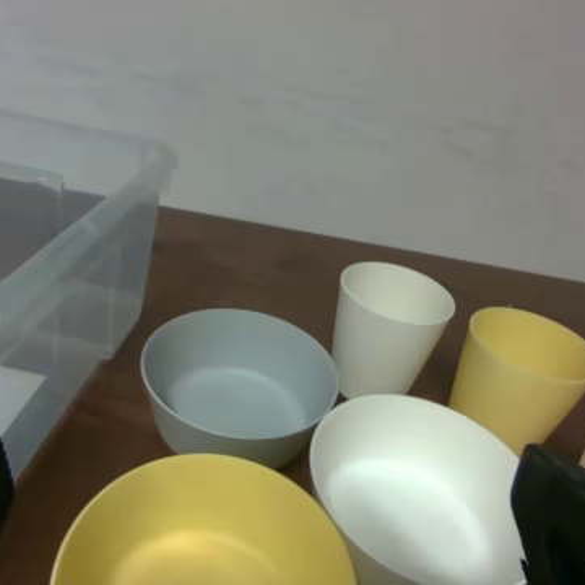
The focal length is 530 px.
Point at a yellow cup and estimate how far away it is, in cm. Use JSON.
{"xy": [502, 368], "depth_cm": 29.9}
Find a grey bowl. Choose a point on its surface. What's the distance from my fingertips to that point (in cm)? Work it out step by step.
Where the fingertips would meet: pixel (252, 484), depth ≈ 9.5 cm
Grey bowl: pixel (238, 371), depth ≈ 38.0 cm
Ahead = object depth - fingertip depth = 38.0 - 9.5 = 28.5 cm
Right of the fingertips ≈ -1.1 cm
Down from the fingertips ≈ 2.3 cm
Total distance = sqrt(ahead^2 + right^2 + down^2) = sqrt(28.5^2 + (-1.1)^2 + 2.3^2) = 28.6 cm
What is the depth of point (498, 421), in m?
0.316
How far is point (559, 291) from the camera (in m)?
0.587
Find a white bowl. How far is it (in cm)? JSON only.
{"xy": [411, 465], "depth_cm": 31.9}
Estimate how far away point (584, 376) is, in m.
0.311
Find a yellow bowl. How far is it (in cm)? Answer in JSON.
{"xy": [202, 520], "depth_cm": 26.2}
